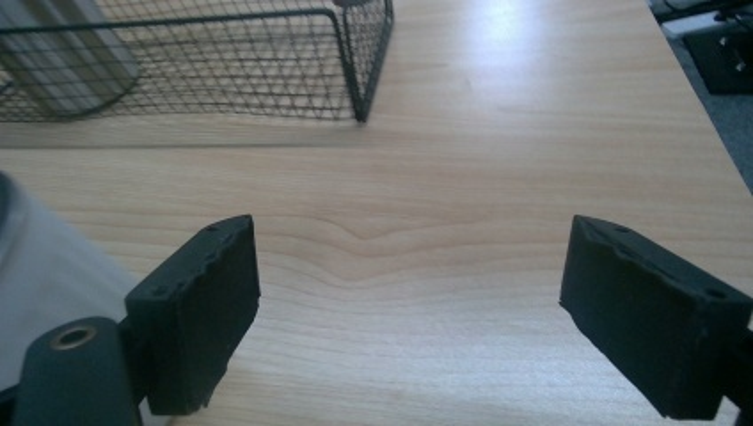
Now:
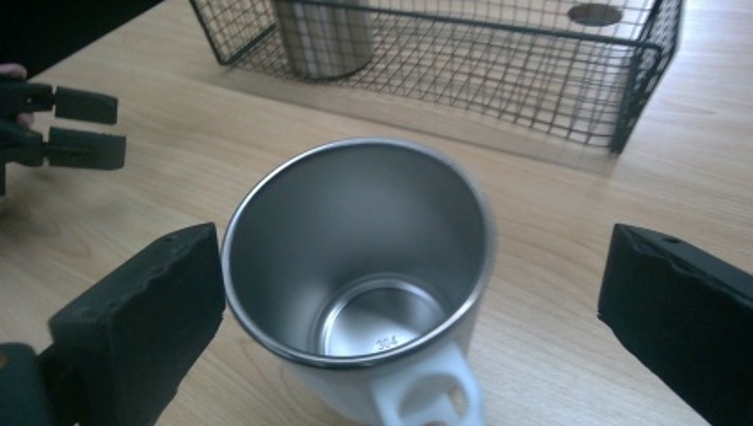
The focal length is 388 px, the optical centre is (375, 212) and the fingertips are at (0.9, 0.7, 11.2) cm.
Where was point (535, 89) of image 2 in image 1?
[281, 77]
